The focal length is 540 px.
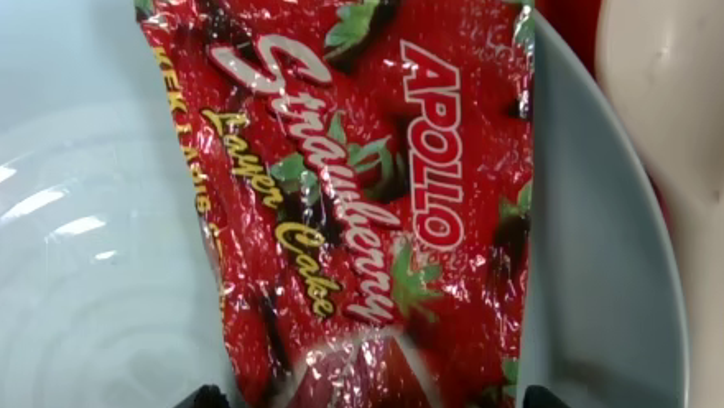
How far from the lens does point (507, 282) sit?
83 millimetres

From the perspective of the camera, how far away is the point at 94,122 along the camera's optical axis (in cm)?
9.6

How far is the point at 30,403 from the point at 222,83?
0.245ft

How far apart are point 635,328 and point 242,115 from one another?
0.080 metres

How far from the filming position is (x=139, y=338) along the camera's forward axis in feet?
0.336

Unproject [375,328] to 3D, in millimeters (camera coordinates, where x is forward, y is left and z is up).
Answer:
(87, -2, -20)

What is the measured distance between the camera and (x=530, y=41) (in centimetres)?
7.7

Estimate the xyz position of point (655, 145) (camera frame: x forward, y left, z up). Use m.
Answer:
(0.097, -0.054, 0.011)

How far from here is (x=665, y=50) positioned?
0.310 feet

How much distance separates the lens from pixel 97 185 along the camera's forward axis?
9.8 centimetres

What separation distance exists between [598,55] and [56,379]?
11.8cm

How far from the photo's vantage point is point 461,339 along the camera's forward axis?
0.085 m

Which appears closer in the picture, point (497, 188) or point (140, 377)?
point (497, 188)

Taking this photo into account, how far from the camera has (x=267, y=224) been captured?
8.4 cm

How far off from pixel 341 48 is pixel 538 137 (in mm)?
39

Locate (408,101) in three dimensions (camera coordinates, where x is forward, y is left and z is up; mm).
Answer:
(80, -7, 15)

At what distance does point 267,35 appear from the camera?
79 millimetres

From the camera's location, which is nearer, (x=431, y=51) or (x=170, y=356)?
(x=431, y=51)

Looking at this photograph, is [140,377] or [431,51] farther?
[140,377]

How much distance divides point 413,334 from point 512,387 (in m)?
0.018
